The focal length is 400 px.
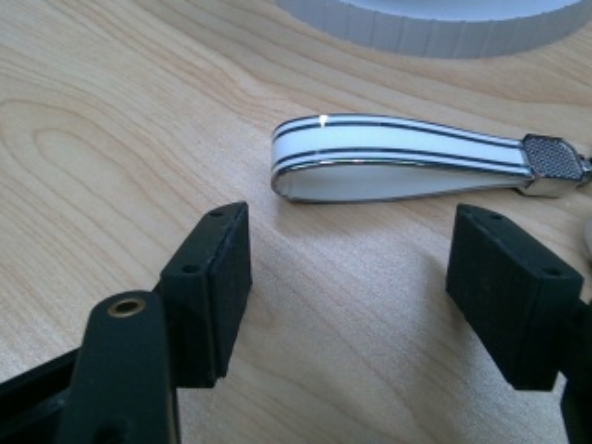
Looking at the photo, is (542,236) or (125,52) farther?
(125,52)

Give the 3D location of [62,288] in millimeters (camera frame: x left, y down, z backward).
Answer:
(62, 18, -110)

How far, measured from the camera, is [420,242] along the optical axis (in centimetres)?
11.2

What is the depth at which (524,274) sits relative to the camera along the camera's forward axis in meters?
0.07

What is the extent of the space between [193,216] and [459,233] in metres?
0.07

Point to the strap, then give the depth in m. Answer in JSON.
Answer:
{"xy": [398, 156], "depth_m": 0.103}

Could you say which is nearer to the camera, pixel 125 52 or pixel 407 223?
pixel 407 223

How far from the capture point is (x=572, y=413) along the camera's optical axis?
6.1 cm

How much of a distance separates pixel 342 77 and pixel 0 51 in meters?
0.13

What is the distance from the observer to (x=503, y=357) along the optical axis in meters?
0.07

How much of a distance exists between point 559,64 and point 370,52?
0.07m

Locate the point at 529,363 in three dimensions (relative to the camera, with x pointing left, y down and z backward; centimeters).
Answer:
(-4.1, 2.4, -6.8)

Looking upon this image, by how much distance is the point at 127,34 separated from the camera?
16.1 cm

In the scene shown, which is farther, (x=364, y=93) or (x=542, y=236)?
(x=364, y=93)

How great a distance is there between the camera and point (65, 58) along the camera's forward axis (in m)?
0.16

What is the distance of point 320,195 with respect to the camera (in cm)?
11.5

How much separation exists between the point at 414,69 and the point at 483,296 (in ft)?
0.33

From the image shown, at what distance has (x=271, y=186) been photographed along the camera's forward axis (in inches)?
4.37
